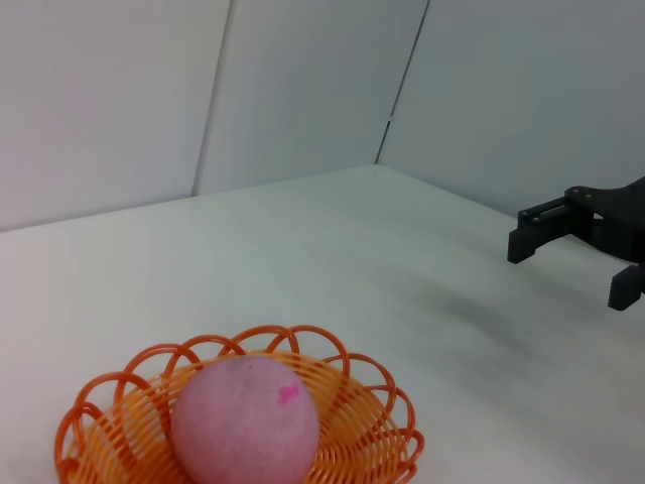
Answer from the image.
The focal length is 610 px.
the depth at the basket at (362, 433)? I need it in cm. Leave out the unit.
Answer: 31.0
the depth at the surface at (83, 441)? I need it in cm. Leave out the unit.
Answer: 24.1
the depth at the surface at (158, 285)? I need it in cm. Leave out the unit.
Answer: 42.7
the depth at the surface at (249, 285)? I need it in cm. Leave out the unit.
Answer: 46.0
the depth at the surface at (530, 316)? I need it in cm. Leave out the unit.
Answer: 54.7
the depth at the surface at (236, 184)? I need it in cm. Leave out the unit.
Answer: 64.6
